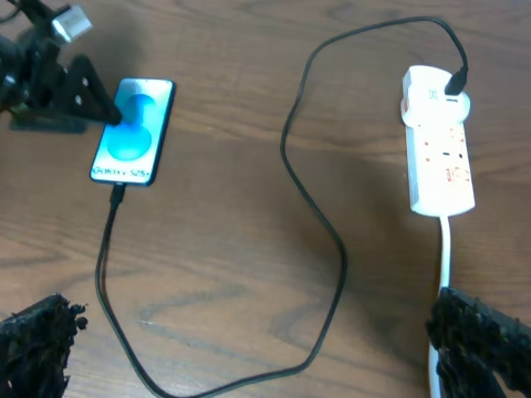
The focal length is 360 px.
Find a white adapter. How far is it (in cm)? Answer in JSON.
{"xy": [435, 111], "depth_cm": 40.7}
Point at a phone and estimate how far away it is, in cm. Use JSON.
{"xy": [125, 165], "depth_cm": 41.9}
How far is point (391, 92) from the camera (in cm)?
48.4
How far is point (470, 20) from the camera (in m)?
0.546
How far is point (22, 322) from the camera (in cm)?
8.0
